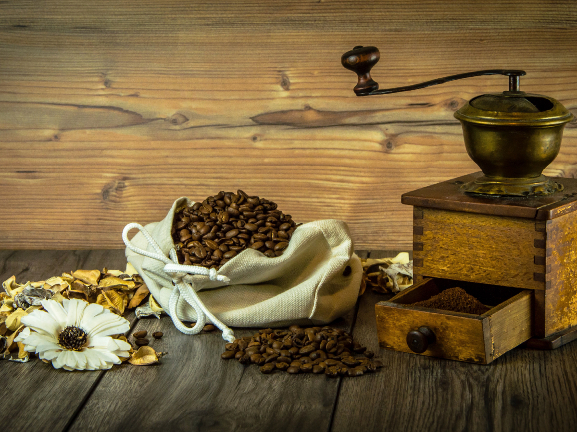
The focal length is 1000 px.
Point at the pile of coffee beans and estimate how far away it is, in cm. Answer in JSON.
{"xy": [303, 352], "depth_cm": 75.2}
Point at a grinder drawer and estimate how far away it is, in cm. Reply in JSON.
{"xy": [456, 325], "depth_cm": 72.3}
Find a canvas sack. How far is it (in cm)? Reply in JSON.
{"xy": [250, 278], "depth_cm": 82.0}
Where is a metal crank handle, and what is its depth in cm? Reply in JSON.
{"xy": [371, 87], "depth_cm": 80.0}
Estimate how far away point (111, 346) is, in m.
0.75
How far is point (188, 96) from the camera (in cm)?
106.9
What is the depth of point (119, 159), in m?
1.09
